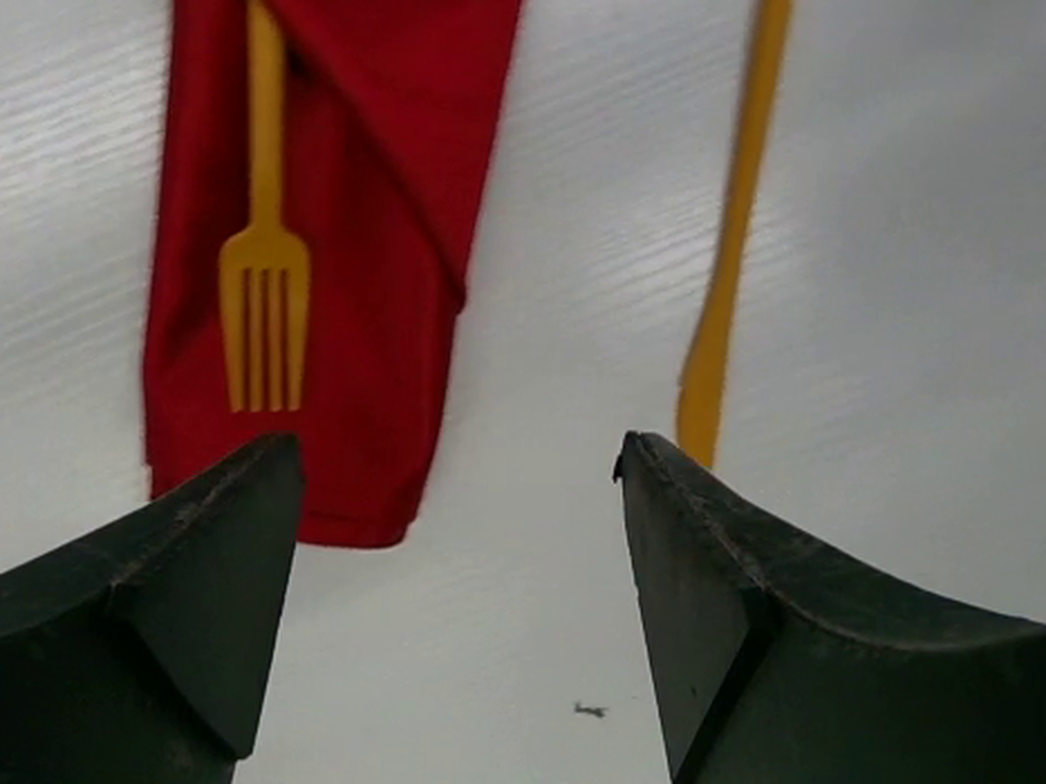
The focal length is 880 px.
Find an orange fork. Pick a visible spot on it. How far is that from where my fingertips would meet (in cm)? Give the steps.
Where the fingertips would meet: at (460, 448), depth: about 14.9 cm
Orange fork: at (260, 260), depth: about 22.9 cm
Forward = object depth - fingertip depth = 22.9 - 14.9 = 8.0 cm
Right of the fingertips: about -5.5 cm
Down from the fingertips: about -4.0 cm
Straight-line distance = sqrt(forward^2 + right^2 + down^2) = sqrt(8.0^2 + (-5.5)^2 + (-4.0)^2) = 10.5 cm
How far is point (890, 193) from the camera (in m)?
0.257
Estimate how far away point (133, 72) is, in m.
0.225
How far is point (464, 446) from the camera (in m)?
0.268
